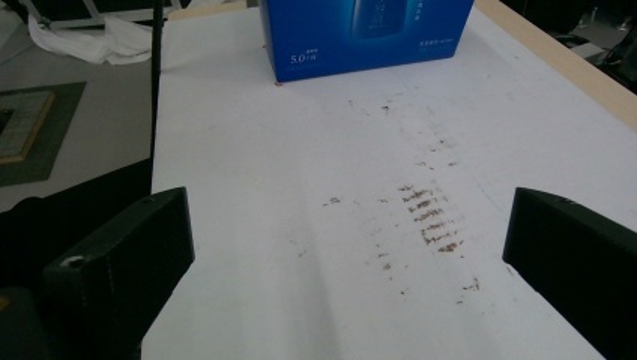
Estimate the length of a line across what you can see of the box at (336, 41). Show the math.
Actual span ≈ 24.6 cm
Edge pixels: (266, 41), (457, 41)
Span in pixels = 457 − 266 = 191 px
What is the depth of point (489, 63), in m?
0.44
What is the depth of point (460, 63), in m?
0.43
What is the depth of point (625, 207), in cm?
29.0
